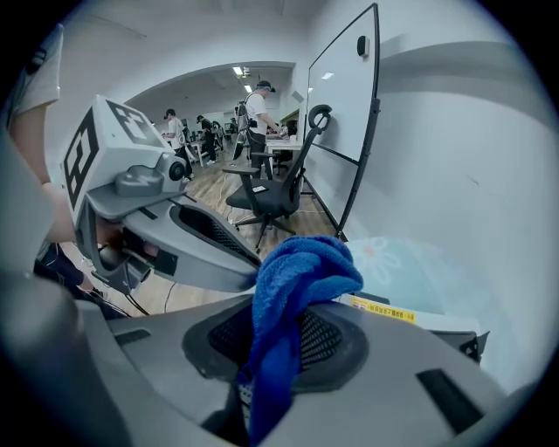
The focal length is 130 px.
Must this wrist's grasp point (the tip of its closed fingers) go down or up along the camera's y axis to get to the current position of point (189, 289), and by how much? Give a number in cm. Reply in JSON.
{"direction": "down", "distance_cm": 44.0}

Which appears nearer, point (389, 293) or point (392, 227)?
point (389, 293)

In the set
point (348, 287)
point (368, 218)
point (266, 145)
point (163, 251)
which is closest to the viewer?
point (163, 251)

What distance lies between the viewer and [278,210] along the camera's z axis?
100.8cm

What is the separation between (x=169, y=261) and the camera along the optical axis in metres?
0.065

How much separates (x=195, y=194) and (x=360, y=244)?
8.472 feet

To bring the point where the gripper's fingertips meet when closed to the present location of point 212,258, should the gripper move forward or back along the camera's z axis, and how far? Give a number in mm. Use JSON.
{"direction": "back", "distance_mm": 27}

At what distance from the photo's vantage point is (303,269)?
0.276 ft

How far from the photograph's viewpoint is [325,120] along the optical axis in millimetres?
740

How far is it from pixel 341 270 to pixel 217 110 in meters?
5.837

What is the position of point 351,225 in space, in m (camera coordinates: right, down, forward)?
(0.671, -0.015, 1.144)

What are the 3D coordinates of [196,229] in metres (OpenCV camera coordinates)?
(-0.084, 0.002, 0.119)

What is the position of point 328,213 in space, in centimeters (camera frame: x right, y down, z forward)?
(60.7, -17.1, 156.7)

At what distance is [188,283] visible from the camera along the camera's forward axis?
76 mm

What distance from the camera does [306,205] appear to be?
182.5cm

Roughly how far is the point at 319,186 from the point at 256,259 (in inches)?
76.76

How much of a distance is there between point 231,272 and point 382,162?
1.081 metres

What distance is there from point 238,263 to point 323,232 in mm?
1425

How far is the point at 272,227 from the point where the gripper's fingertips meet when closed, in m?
1.327

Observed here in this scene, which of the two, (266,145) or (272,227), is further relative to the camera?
(266,145)

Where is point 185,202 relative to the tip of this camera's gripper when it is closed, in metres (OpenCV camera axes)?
(-0.083, -0.076, 0.003)

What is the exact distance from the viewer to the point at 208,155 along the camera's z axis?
3775 mm

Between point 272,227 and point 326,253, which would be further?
point 272,227

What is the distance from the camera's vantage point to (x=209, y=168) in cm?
336.9

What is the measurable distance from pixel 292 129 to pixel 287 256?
279.9 cm

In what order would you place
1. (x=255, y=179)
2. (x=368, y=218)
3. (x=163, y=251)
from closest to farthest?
(x=163, y=251) → (x=368, y=218) → (x=255, y=179)

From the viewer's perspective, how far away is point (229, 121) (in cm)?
386.6
